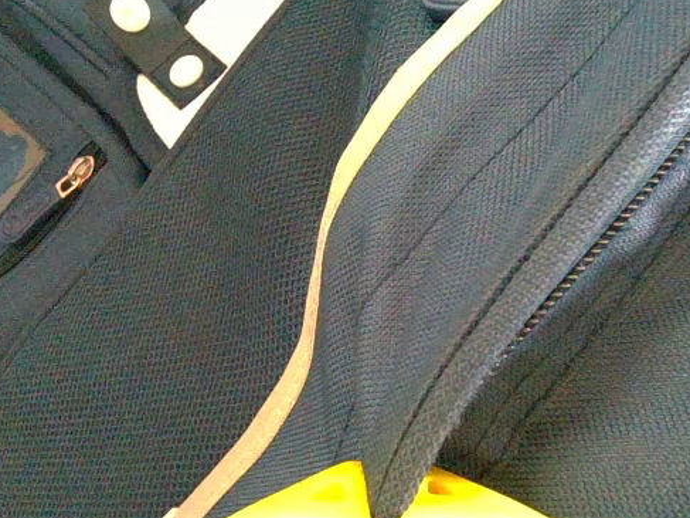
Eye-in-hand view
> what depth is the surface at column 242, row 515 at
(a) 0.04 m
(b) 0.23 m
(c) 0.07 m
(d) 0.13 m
(c)
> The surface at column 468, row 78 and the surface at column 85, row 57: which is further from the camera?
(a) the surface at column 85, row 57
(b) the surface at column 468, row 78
(a)
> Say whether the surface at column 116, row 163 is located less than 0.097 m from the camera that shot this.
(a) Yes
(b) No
(b)
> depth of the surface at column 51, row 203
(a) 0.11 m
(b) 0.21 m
(b)
